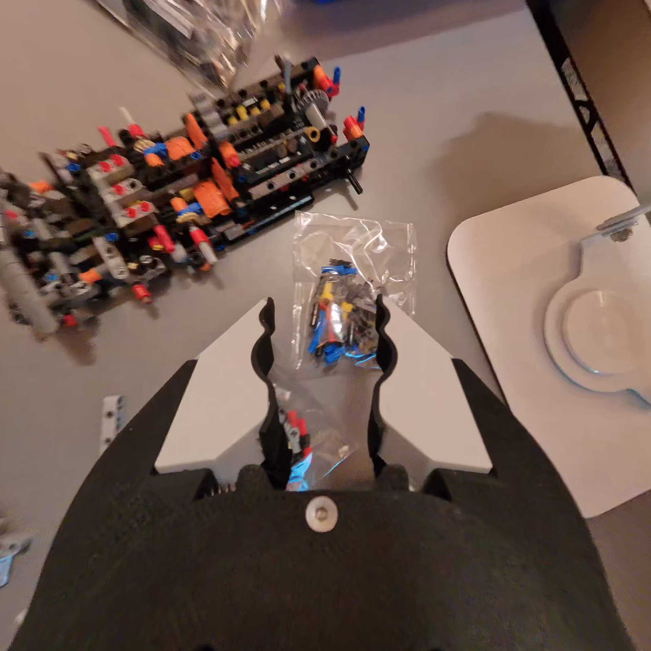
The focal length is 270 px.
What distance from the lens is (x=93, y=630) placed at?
0.037 m

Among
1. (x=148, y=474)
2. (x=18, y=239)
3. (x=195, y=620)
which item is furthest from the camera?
(x=18, y=239)

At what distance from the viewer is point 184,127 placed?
0.615 ft

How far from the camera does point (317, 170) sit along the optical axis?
183 mm

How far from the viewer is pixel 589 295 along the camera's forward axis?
19.9cm

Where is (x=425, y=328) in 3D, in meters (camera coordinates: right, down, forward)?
(0.073, 0.002, 0.200)

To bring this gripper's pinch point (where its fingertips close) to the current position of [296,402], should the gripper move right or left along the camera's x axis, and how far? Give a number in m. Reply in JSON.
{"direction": "left", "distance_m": 0.020}

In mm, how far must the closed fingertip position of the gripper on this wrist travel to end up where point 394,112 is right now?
178

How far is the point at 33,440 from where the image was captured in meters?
0.171

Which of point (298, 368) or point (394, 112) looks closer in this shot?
point (298, 368)

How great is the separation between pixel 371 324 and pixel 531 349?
12.2 cm

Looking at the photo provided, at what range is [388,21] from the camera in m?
0.228

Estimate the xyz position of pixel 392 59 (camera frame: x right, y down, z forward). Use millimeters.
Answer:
(55, -218, 224)

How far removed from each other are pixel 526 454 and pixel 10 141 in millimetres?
339

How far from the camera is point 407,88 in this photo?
0.729 ft

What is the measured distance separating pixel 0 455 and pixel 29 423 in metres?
0.024

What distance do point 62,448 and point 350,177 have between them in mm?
260

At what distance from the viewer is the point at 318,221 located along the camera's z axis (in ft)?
0.665

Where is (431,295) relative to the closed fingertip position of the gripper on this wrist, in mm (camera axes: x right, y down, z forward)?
(79, -8, 51)

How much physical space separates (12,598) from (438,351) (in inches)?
10.95

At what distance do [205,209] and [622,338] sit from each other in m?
0.305

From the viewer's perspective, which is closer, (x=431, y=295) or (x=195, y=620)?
(x=195, y=620)

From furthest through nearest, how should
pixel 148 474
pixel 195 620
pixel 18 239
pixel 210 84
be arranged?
pixel 210 84 > pixel 18 239 > pixel 148 474 > pixel 195 620

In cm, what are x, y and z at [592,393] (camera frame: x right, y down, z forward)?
(19.5, 5.0, 20.0)

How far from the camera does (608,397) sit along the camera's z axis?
0.200 metres

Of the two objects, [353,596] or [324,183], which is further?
[324,183]

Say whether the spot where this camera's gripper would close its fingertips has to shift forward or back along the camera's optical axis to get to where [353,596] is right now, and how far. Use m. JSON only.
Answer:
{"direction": "back", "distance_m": 0.112}
